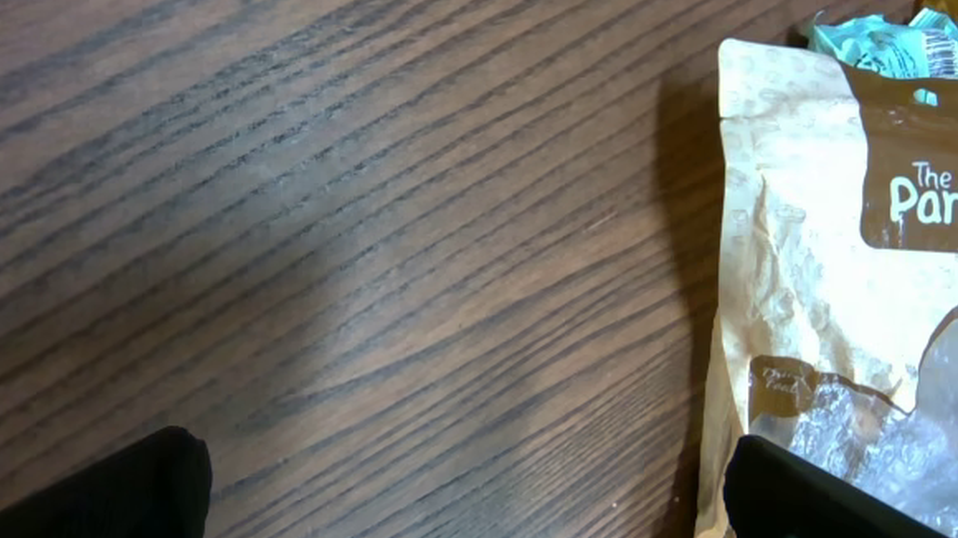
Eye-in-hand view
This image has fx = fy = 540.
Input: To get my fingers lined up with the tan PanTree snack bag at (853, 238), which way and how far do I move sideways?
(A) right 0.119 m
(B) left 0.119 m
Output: A
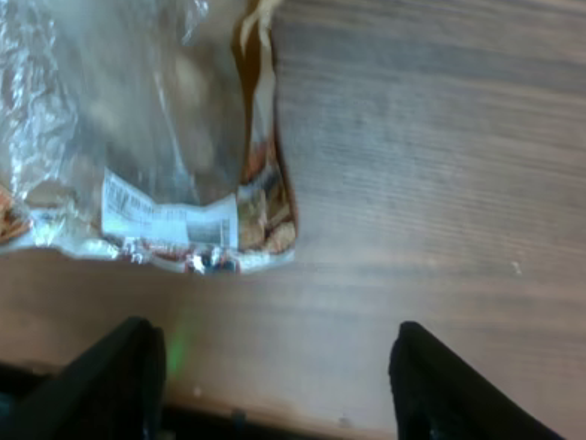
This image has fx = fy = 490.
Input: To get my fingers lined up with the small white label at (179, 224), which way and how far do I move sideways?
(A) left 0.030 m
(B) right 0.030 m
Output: A
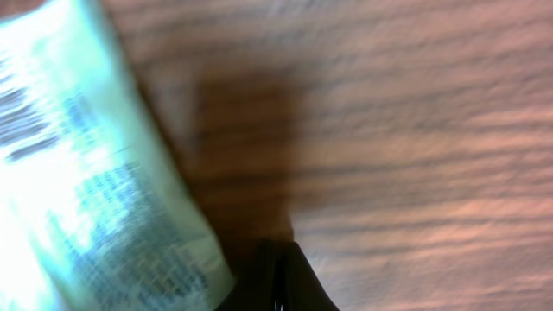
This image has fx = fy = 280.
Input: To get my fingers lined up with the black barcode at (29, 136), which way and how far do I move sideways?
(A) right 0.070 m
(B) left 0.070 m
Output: B
